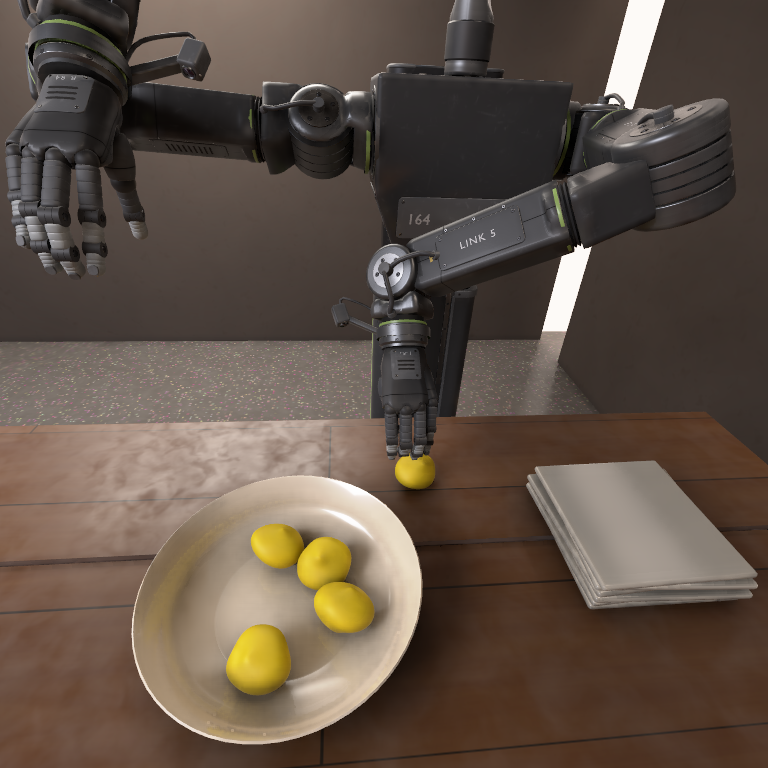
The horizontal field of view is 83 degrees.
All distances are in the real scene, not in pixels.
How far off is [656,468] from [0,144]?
9.008 feet

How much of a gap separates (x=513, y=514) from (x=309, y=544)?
0.861ft

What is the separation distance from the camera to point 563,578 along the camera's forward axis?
1.577 feet

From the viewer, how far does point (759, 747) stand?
14.11 inches

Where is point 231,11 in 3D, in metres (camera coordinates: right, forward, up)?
(-0.618, 1.760, 1.510)

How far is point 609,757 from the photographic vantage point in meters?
0.349

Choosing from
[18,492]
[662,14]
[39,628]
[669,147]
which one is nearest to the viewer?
[669,147]

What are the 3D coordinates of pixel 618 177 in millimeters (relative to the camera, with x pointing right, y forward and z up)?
(213, 395, 188)

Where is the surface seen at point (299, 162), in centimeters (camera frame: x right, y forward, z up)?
(-12.6, 64.5, 32.9)

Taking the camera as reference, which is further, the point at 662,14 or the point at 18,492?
the point at 662,14

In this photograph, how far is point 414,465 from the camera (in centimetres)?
56.9

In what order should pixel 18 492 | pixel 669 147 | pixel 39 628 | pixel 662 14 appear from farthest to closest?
1. pixel 662 14
2. pixel 18 492
3. pixel 39 628
4. pixel 669 147

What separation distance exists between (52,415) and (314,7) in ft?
6.736

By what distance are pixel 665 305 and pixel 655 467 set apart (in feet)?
4.472

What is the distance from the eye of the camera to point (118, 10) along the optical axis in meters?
0.328

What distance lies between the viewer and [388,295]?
49.6cm

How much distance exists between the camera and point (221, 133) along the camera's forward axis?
586 mm

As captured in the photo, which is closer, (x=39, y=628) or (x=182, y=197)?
(x=39, y=628)

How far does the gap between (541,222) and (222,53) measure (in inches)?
80.43

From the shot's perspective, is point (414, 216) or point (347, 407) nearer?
point (414, 216)

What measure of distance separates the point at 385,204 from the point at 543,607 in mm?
561

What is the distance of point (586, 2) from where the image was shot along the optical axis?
1.841 meters

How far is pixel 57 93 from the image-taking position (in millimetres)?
308
